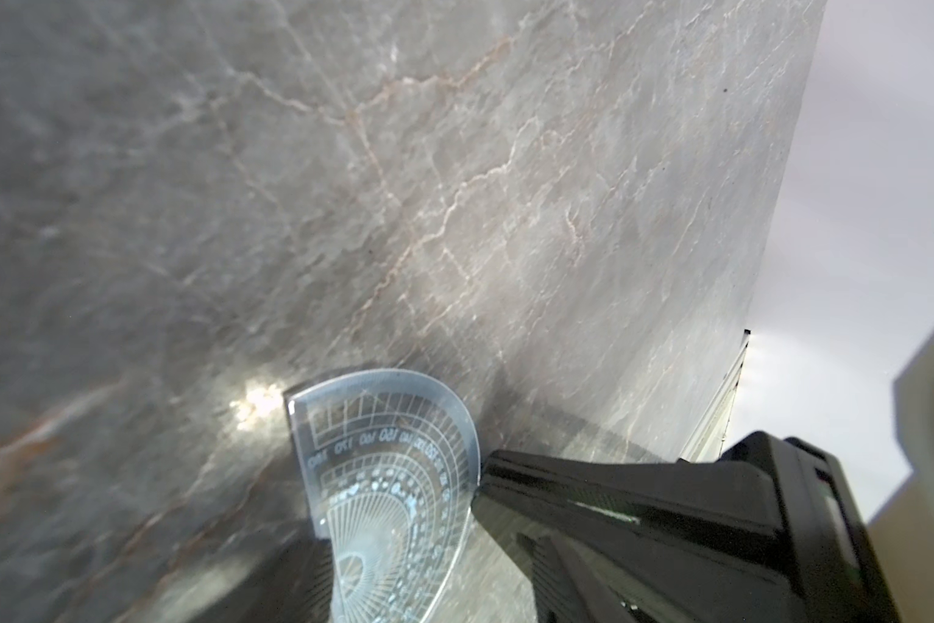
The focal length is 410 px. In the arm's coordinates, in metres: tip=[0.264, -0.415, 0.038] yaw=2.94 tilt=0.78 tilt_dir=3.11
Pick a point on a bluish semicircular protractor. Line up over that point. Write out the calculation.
Bluish semicircular protractor: pixel (393, 470)
Where the gripper would land: (376, 513)
Error right in the image ~ 0.006 m
Error up in the image ~ 0.009 m
Image right, in the arm's axes = (cos(yaw), sin(yaw)) = (cos(2.94), sin(2.94)) = (-0.980, 0.200)
Image up, in the arm's axes = (-sin(yaw), cos(yaw)) = (-0.200, -0.980)
Move = error right * image right + error up * image up = 0.006 * (-0.980, 0.200) + 0.009 * (-0.200, -0.980) = (-0.008, -0.008) m
Target = tip + move = (0.264, -0.415) + (-0.008, -0.008) = (0.256, -0.423) m
Length of the move = sqrt((-0.008)**2 + (-0.008)**2) = 0.011 m
Lined up to begin with (within 0.02 m)? 0.011 < 0.02, so yes
